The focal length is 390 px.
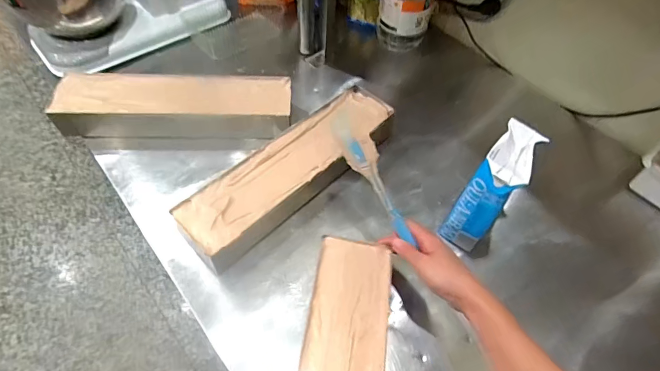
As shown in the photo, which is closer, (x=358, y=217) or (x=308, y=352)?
(x=308, y=352)

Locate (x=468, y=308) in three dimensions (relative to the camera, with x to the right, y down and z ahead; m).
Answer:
(0.150, 0.133, 0.420)

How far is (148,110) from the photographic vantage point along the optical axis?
668mm

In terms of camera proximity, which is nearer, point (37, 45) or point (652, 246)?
point (652, 246)

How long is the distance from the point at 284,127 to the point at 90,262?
1.126m

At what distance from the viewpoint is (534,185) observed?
34.32 inches

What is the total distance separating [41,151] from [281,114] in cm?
152.4

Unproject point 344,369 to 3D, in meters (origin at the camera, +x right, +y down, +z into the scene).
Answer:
(0.017, 0.213, 0.450)

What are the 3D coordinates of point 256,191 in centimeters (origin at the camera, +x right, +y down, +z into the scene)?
(-10.9, 0.9, 58.0)

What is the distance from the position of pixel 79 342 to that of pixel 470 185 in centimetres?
133.1

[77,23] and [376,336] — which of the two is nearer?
[376,336]

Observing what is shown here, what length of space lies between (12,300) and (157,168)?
1.088 m

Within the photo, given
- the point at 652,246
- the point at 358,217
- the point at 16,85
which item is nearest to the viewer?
the point at 358,217

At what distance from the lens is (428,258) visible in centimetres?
47.1

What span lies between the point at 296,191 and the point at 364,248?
13.7 centimetres

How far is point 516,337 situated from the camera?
0.377 m

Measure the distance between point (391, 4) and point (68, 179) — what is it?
4.956 ft

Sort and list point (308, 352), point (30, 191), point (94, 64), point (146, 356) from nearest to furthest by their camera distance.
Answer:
point (308, 352) < point (94, 64) < point (146, 356) < point (30, 191)

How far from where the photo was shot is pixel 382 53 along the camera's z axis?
36.14 inches

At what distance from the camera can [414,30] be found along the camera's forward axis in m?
0.844

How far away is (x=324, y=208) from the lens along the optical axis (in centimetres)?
65.3

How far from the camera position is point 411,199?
66.3cm

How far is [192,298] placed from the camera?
0.546 m
